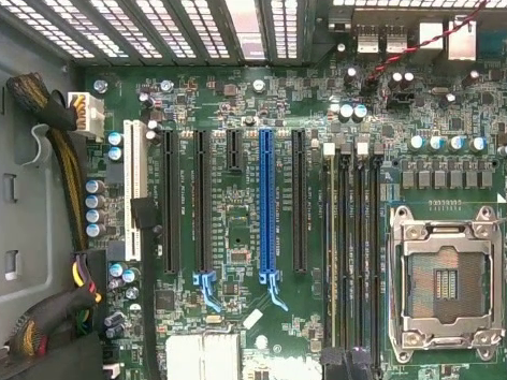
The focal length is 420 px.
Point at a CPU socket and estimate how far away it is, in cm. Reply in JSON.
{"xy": [444, 264], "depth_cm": 27.7}
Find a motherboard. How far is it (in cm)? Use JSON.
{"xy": [334, 199], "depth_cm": 27.3}
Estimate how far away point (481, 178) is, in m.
0.274
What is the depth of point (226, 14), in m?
0.204
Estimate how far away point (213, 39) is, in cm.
23.1
